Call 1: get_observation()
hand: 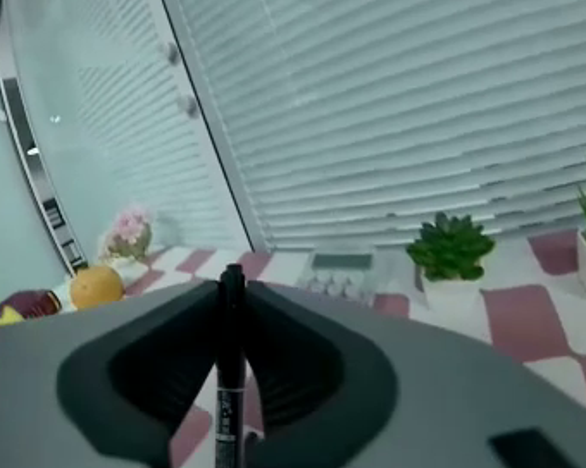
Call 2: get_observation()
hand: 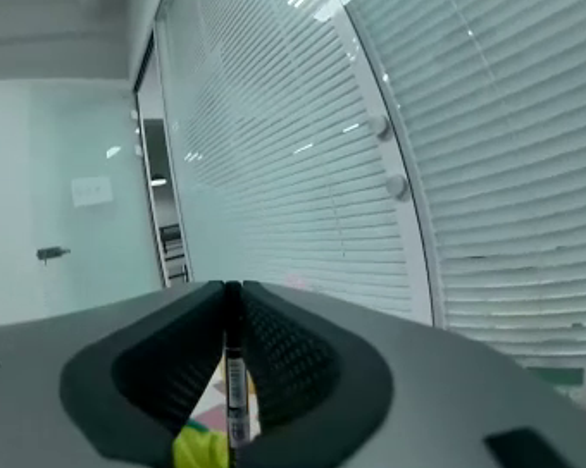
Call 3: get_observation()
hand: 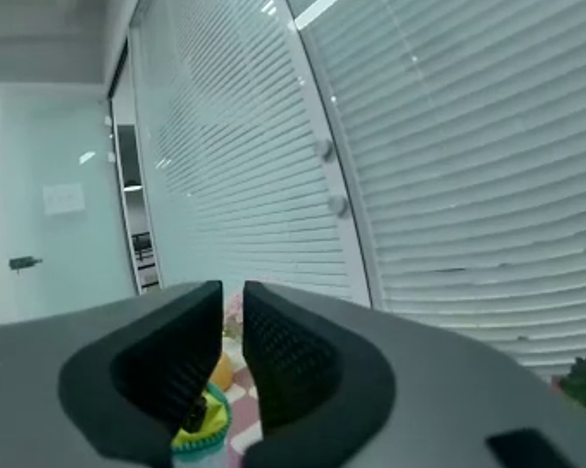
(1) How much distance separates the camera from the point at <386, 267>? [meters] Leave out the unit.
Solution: 0.451
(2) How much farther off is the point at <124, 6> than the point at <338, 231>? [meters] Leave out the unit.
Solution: 0.525
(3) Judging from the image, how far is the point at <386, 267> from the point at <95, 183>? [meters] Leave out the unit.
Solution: 2.069
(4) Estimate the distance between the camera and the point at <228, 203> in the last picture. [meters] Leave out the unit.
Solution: 0.706
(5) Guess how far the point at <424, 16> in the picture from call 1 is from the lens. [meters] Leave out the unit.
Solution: 0.216
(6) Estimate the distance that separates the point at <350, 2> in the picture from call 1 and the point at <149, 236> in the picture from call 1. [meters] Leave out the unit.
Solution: 0.583
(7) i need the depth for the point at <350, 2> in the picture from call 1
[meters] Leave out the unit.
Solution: 0.232
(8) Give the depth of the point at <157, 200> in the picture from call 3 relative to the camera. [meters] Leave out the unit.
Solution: 1.077
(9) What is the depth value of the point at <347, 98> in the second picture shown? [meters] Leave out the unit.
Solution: 0.440
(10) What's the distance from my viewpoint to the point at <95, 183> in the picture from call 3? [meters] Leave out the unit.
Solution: 1.622
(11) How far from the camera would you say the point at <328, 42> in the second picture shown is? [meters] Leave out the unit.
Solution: 0.419
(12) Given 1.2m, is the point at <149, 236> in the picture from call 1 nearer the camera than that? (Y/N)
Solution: Y
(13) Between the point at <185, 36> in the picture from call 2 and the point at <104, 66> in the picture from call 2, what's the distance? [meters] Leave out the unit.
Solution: 1.490
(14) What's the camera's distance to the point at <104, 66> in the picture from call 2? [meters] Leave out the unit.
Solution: 1.555
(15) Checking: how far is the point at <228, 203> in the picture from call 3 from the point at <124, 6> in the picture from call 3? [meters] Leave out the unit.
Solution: 1.574
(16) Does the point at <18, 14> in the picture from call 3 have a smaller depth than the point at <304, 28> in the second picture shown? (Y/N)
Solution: N
